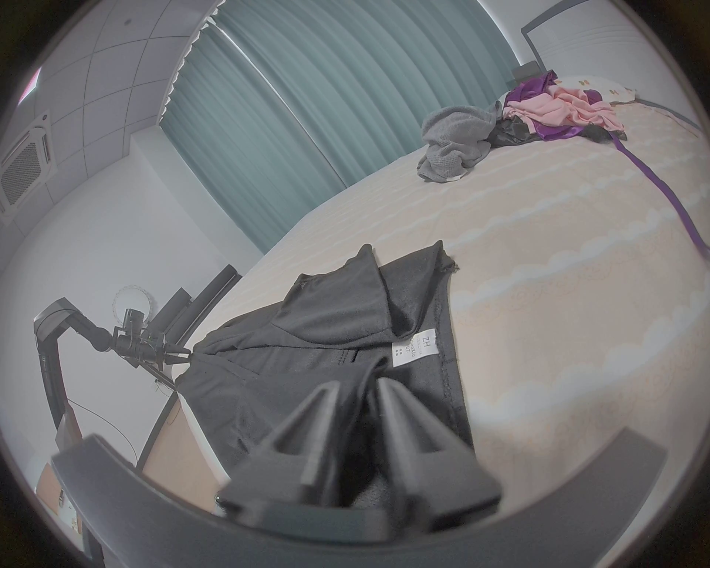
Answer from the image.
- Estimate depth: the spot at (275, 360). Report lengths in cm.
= 18.1
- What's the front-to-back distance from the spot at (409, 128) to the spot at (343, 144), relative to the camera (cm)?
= 21.7
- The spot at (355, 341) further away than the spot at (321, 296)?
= No.
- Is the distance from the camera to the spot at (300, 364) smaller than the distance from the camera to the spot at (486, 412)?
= No.
